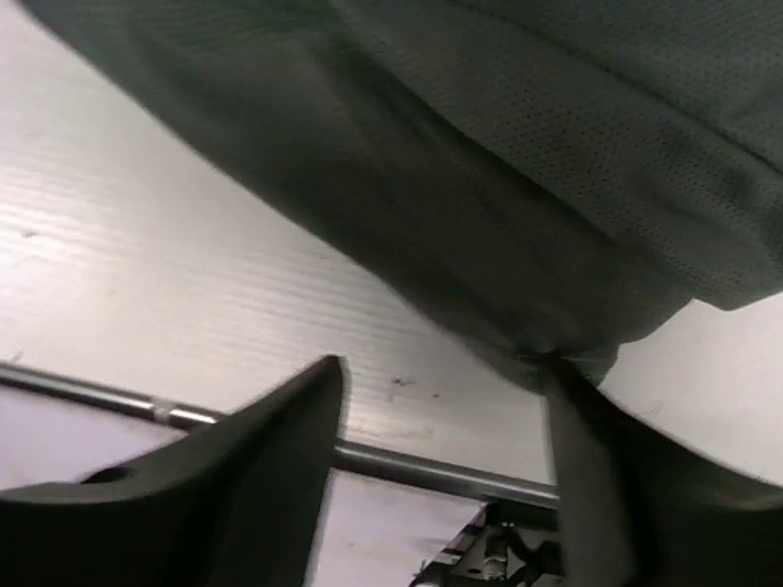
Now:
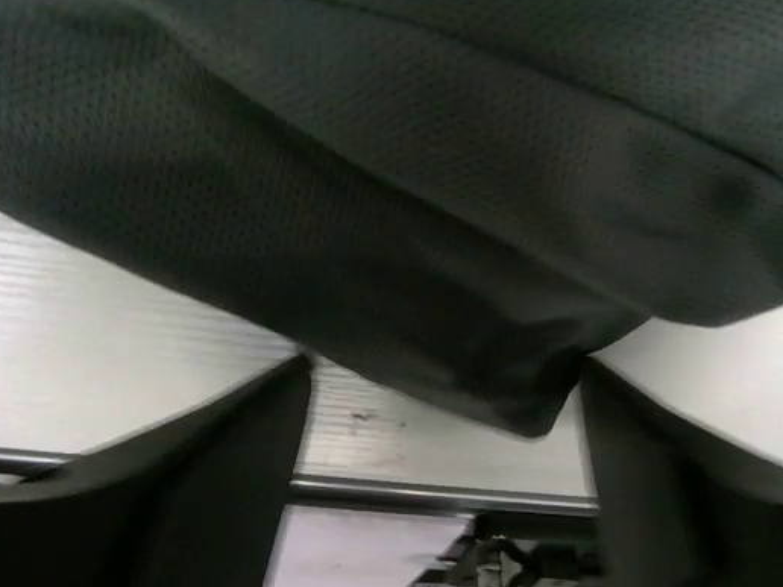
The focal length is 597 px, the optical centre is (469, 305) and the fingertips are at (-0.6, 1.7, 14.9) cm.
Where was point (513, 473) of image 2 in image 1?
[531, 459]
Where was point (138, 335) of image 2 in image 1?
[226, 280]
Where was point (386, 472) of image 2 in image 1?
[413, 445]
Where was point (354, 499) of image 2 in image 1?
[380, 471]
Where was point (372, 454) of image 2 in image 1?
[404, 423]
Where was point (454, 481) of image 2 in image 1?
[474, 462]
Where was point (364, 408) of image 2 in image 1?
[405, 374]
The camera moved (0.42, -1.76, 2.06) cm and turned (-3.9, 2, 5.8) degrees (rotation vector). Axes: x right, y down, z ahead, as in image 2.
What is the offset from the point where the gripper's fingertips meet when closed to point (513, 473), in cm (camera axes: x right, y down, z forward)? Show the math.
In image 1: (531, 459)
Lens distortion: small
With the camera's turn undone = (531, 459) rotated by (3.9, -2, -5.8) degrees = (522, 410)
Disparity in y = 410 - 473 = -63 px
Pixels from centre = 410 - 305 = 105 px
Depth = (focal length * move down - pixels from centre * move ahead) / disparity = (597 * (-1.76) - 105 * 2.06) / (-63) = (-1050.72 - 216.3) / (-63) = -1267.02 / (-63) = 20.1 cm
Right of the camera = (x - centre x) * depth / focal length = (513 - 469) * 20.1 / 597 = 1.5 cm
Down from the camera = (y - centre y) * depth / focal length = (473 - 305) * 20.1 / 597 = 5.7 cm
From the fingertips = (right, down, depth) - fingertips = (1.5, 5.7, 20.1) - (-0.6, 1.7, 14.9) = (2.1, 4.0, 5.2) cm
Would closing now pinch that exact spot? no
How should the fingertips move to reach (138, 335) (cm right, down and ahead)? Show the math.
In image 1: (226, 280)
Lens distortion: small
With the camera's turn undone = (226, 280) rotated by (3.9, -2, -5.8) degrees = (197, 265)
Disparity in y = 265 - 335 = -70 px
Pixels from centre = 265 - 305 = -40 px
Depth = (focal length * move down - pixels from centre * move ahead) / disparity = (597 * (-1.76) - (-40) * 2.06) / (-70) = (-1050.72 - (-82.4)) / (-70) = -968.32 / (-70) = 13.8 cm
Right of the camera = (x - centre x) * depth / focal length = (138 - 469) * 13.8 / 597 = -7.7 cm
Down from the camera = (y - centre y) * depth / focal length = (335 - 305) * 13.8 / 597 = 0.7 cm
From the fingertips = (right, down, depth) - fingertips = (-7.7, 0.7, 13.8) - (-0.6, 1.7, 14.9) = (-7.1, -1.0, -1.1) cm
Would closing now pinch that exact spot? no
